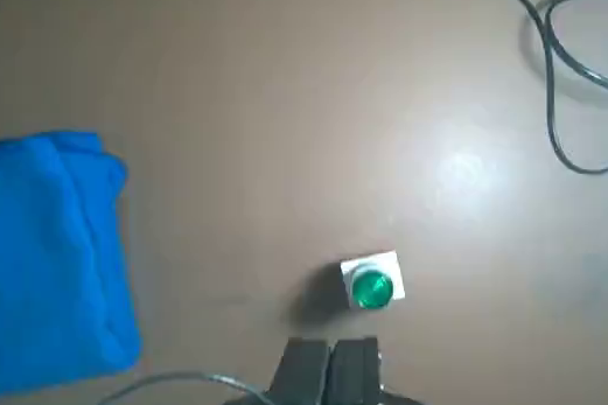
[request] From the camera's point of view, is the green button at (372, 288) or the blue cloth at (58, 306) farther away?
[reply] The blue cloth
